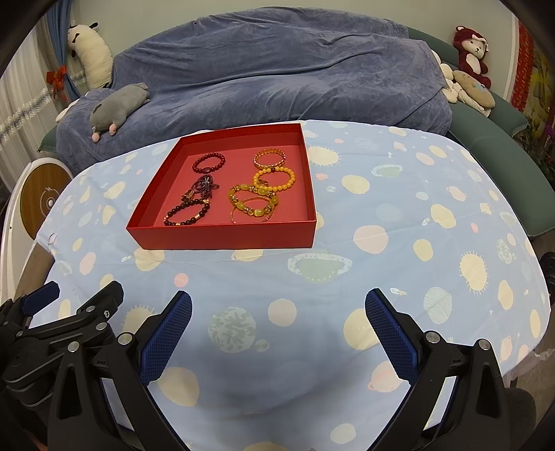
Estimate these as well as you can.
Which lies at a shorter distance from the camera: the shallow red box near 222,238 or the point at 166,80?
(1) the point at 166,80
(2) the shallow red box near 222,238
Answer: 2
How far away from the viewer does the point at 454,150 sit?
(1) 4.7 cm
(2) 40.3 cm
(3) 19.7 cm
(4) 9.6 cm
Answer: 2
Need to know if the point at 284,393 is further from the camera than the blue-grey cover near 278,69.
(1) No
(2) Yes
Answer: 1
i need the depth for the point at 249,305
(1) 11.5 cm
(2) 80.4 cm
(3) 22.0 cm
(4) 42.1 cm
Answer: 3
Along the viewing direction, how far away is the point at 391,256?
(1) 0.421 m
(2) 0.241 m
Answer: 2
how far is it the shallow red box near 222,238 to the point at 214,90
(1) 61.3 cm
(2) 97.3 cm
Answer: 2
